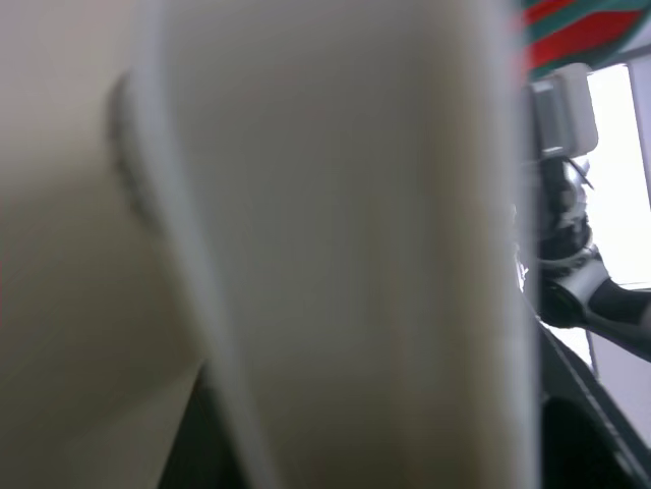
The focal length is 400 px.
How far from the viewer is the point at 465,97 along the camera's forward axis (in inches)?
3.18

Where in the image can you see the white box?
[337, 255]

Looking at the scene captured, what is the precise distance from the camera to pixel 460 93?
8.0cm

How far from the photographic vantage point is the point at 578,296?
1.161ft
